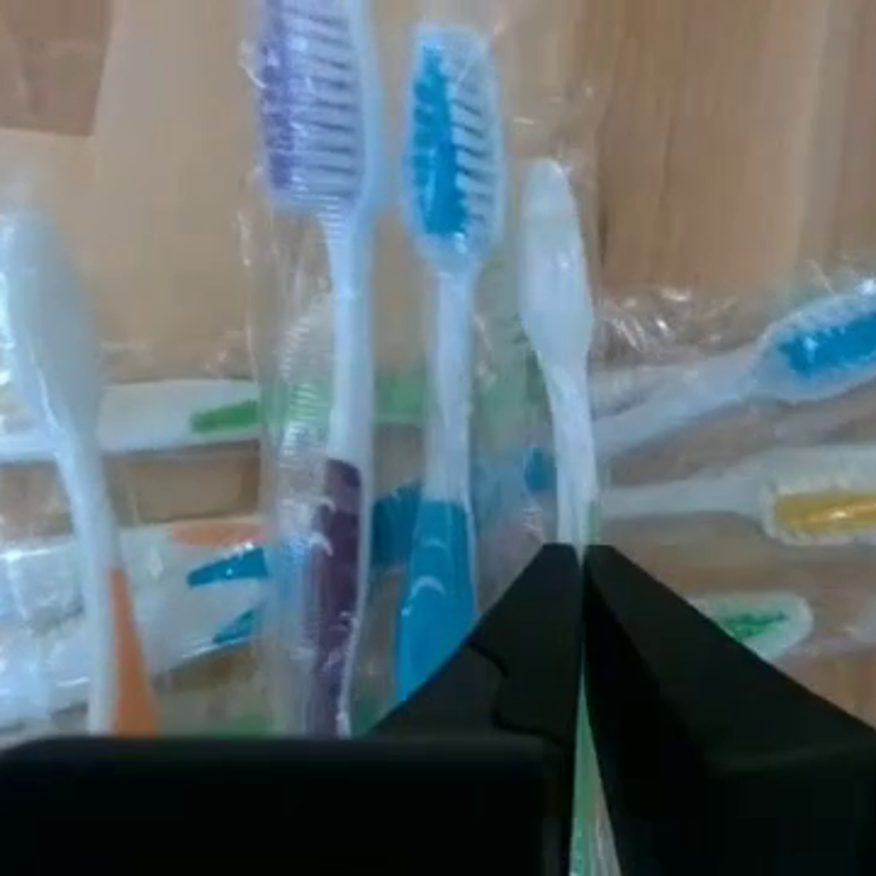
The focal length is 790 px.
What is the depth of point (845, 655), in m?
0.131
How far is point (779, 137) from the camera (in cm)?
13.7
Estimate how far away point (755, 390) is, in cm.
12.0
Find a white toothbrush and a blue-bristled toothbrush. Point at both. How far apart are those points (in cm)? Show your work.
White toothbrush: pixel (874, 332), depth ~ 10.5 cm
Blue-bristled toothbrush: pixel (451, 137), depth ~ 10.4 cm
Difference in the image plane ~ 6.2 cm
Depth difference = 10.5 - 10.4 = 0.1 cm
Distance = sqrt(difference in the image plane**2 + depth difference**2) = sqrt(6.2**2 + 0.1**2) = 6.2 cm
